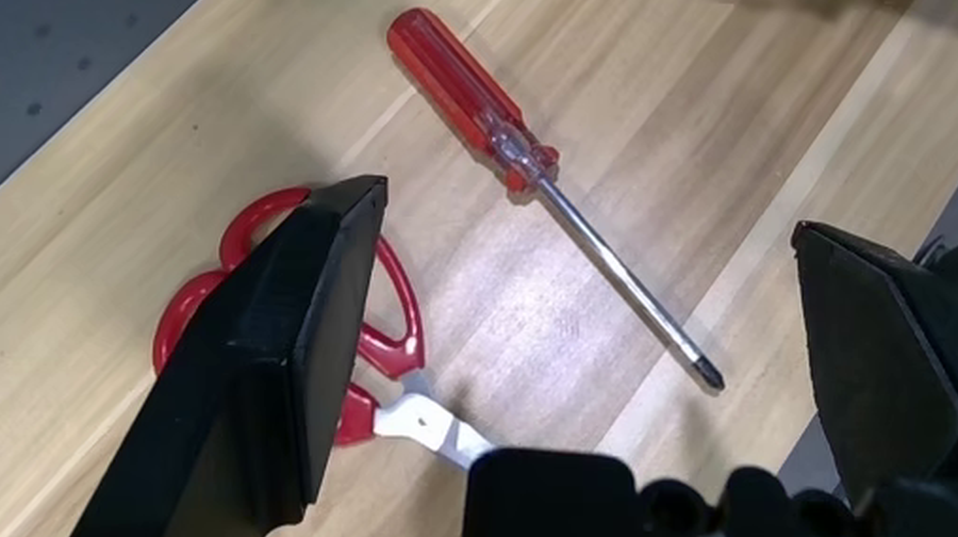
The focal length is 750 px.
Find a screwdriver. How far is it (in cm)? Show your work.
Pixel: (429, 51)
Edge pixels: (398, 20), (723, 384)
Apparent size = √((723 - 398)² + (384 - 20)²) = 488 px
Actual size ≈ 18.3 cm
Distance from the camera = focal length · actual size / apparent size = 750 · 18.3 / 488 = 28.1 cm
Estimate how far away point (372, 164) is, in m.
0.292
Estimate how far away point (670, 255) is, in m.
0.270
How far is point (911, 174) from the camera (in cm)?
27.0
